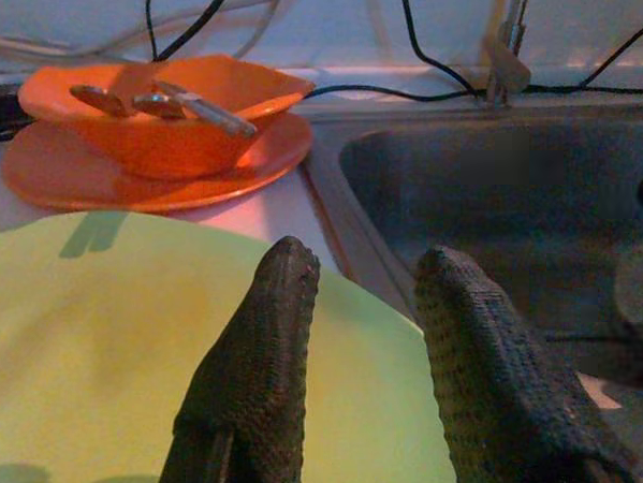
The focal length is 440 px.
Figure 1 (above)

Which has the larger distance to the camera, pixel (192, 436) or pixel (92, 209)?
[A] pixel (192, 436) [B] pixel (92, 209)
B
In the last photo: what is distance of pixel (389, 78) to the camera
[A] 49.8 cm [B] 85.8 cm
A
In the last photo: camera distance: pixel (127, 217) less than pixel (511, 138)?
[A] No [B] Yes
B
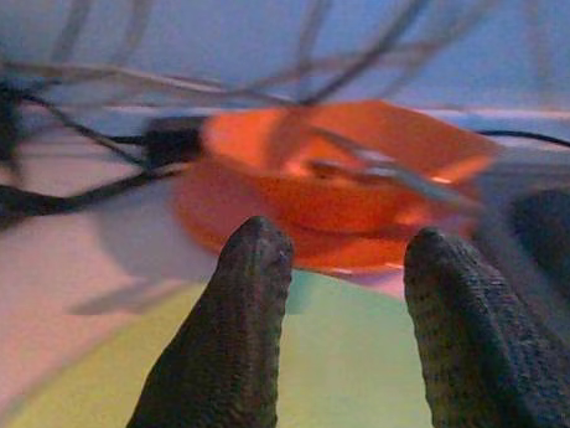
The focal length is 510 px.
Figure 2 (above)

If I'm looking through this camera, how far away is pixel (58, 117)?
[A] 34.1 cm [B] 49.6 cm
B
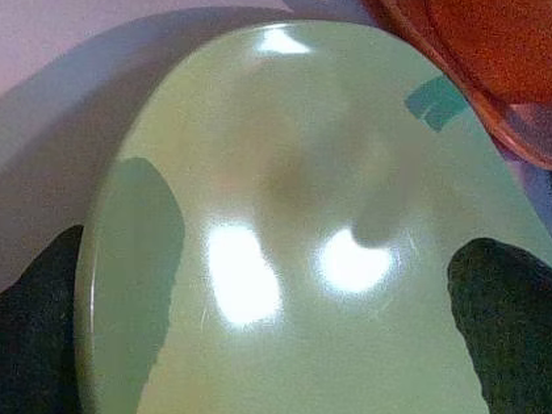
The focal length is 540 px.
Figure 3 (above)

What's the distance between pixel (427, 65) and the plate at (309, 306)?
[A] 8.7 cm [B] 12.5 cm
B
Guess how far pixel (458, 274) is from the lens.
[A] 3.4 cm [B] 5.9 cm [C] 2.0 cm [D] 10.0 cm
D
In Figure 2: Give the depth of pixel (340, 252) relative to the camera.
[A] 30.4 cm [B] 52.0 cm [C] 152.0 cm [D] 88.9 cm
A
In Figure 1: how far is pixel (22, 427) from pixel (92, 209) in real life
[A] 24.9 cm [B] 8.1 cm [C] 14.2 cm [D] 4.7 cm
C
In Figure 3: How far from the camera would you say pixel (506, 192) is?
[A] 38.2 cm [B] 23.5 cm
B
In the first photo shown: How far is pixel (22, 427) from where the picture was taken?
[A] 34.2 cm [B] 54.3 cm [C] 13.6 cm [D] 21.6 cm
C
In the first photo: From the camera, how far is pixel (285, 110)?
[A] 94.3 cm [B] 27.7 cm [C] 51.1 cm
B
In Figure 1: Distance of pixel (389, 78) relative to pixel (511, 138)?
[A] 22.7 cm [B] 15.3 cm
B
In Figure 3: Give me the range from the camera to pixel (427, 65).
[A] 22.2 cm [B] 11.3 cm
A
